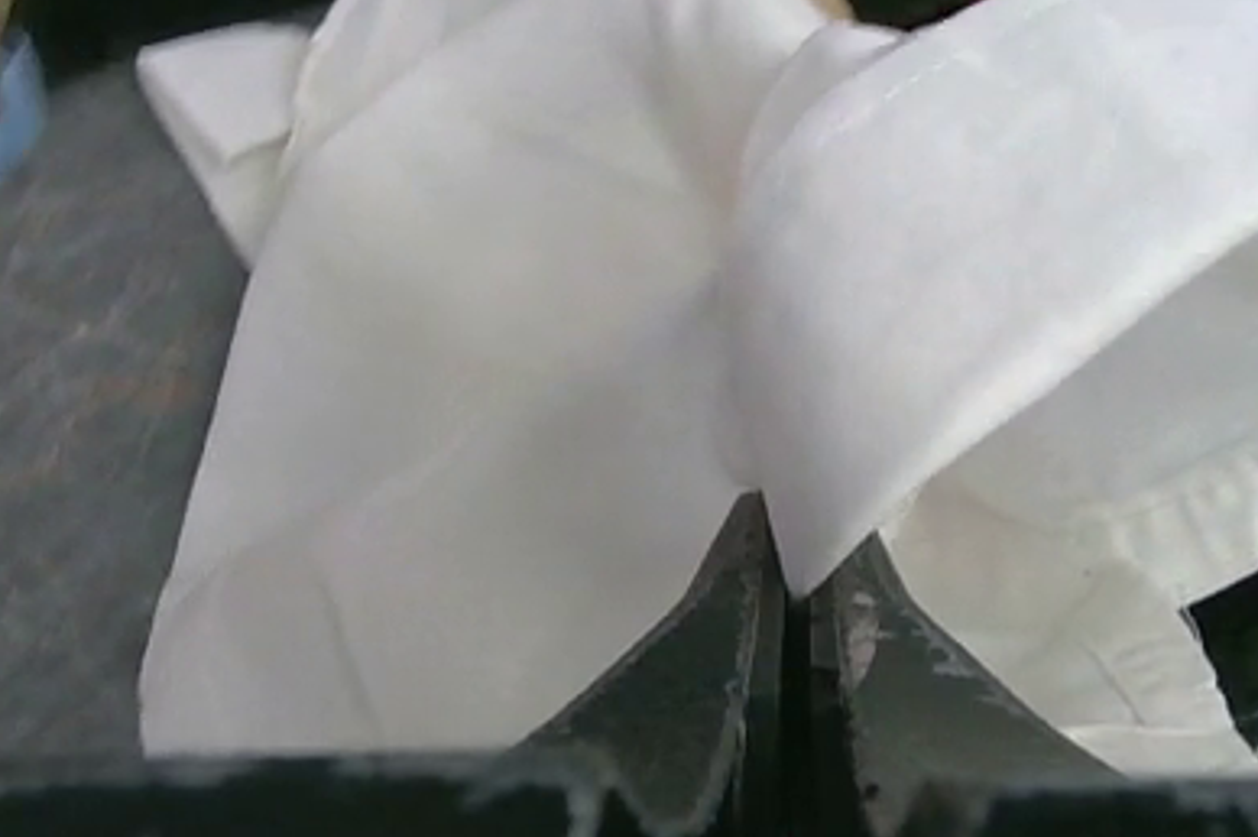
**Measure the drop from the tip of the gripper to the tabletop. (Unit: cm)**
35 cm

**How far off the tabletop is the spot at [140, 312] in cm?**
0 cm

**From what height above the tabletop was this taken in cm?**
49 cm

